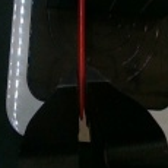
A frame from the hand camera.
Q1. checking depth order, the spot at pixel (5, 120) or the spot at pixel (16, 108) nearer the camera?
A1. The spot at pixel (16, 108).

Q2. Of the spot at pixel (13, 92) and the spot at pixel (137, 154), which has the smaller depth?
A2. The spot at pixel (137, 154).

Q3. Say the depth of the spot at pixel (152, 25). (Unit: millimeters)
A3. ~176 mm.

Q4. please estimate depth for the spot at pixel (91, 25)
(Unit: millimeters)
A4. ~172 mm.

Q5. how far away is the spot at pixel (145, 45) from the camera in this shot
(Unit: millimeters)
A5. ~175 mm.

